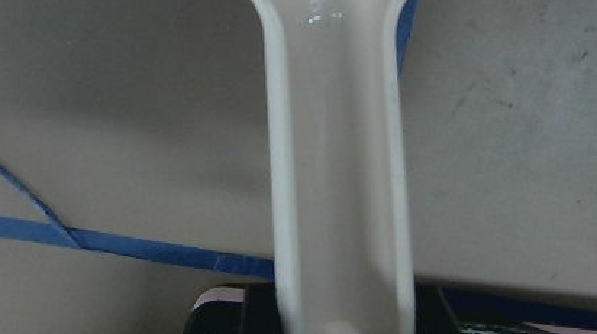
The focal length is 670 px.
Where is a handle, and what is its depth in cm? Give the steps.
Position in the image: (342, 260)
Edges: (274, 210), (404, 204)
Apparent span = √((404 − 274)² + (210 − 204)²) = 130 px
Real span ≈ 2.7 cm
Distance from the camera = focal length × real span ÷ apparent span = 670 × 2.7 ÷ 130 = 13.9 cm
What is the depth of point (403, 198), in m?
0.142
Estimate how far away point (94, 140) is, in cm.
29.0
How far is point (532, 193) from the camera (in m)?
0.302
